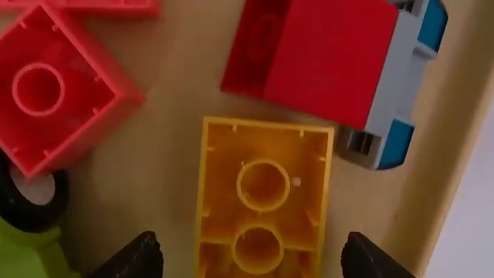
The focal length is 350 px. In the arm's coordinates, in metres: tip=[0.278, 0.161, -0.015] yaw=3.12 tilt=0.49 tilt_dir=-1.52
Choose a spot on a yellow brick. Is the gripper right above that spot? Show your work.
Yellow brick: pixel (263, 216)
Going straight down, the gripper lands at: (250, 251)
Error right in the picture: about 0.004 m
Error up in the picture: about 0.011 m
Picture right, in the arm's axes = (cos(yaw), sin(yaw)) = (cos(3.12), sin(3.12)) = (-1.000, 0.022)
Picture up, in the arm's axes = (-sin(yaw), cos(yaw)) = (-0.022, -1.000)
Move = error right * picture right + error up * picture up = 0.004 * (-1.000, 0.022) + 0.011 * (-0.022, -1.000) = (-0.004, -0.011) m
New position = tip + move = (0.278, 0.161) + (-0.004, -0.011) = (0.274, 0.150) m
Length of the move = sqrt((-0.004)^2 + (-0.011)^2) = 0.012 m
Lined up (within 0.02 m)? 0.012 < 0.02, so yes
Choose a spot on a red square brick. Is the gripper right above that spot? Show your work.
Red square brick: pixel (43, 91)
Going straight down, the gripper lands at: (250, 251)
Error right in the picture: about -0.055 m
Error up in the picture: about 0.044 m
Picture right, in the arm's axes = (cos(yaw), sin(yaw)) = (cos(3.12), sin(3.12)) = (-1.000, 0.022)
Picture up, in the arm's axes = (-sin(yaw), cos(yaw)) = (-0.022, -1.000)
Move = error right * picture right + error up * picture up = -0.055 * (-1.000, 0.022) + 0.044 * (-0.022, -1.000) = (0.054, -0.045) m
New position = tip + move = (0.278, 0.161) + (0.054, -0.045) = (0.332, 0.116) m
Length of the move = sqrt(0.054^2 + (-0.045)^2) = 0.070 m
Lined up (within 0.02 m)? 0.070 >= 0.02, so no
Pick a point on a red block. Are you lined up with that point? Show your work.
Red block: pixel (330, 52)
Going straight down, the gripper lands at: (250, 251)
Error right in the picture: about 0.020 m
Error up in the picture: about 0.051 m
Picture right, in the arm's axes = (cos(yaw), sin(yaw)) = (cos(3.12), sin(3.12)) = (-1.000, 0.022)
Picture up, in the arm's axes = (-sin(yaw), cos(yaw)) = (-0.022, -1.000)
Move = error right * picture right + error up * picture up = 0.020 * (-1.000, 0.022) + 0.051 * (-0.022, -1.000) = (-0.021, -0.051) m
New position = tip + move = (0.278, 0.161) + (-0.021, -0.051) = (0.257, 0.110) m
Length of the move = sqrt((-0.021)^2 + (-0.051)^2) = 0.055 m
Lined up (within 0.02 m)? 0.055 >= 0.02, so no
